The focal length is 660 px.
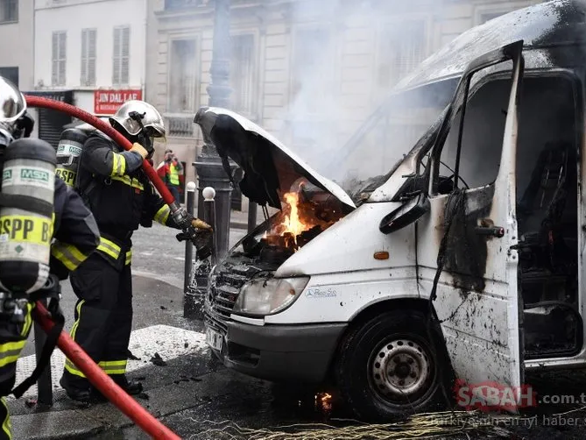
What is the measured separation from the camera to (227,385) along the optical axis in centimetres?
478

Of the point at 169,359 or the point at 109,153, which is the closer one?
the point at 109,153

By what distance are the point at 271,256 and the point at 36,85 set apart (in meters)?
24.8

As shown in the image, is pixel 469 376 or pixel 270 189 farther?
pixel 270 189

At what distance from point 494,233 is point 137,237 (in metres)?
10.3

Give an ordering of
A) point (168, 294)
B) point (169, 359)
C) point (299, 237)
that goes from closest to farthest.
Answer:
point (299, 237) < point (169, 359) < point (168, 294)

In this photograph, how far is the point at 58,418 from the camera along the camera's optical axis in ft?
12.9

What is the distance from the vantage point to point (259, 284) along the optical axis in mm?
3974

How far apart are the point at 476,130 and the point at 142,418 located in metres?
3.82

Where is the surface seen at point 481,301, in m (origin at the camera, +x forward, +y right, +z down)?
(3.71, 1.05, 0.45)

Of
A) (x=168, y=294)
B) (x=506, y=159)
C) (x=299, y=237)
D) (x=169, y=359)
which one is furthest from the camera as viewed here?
(x=168, y=294)

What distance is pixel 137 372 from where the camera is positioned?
16.6 feet

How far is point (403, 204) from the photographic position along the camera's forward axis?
3.91 meters

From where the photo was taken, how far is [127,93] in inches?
928

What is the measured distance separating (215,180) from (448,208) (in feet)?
11.0

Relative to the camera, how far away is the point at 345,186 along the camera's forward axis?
499 cm

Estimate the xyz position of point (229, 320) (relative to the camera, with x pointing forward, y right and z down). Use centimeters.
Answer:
(410, -40, 62)

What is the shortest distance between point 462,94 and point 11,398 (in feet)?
11.4

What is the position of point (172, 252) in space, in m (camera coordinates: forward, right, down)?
(11.01, -2.01, 0.55)

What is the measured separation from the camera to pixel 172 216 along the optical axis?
4.96 m

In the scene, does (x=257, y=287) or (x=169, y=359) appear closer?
(x=257, y=287)

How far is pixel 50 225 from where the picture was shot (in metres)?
2.46

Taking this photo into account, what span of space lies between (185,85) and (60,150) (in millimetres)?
18438
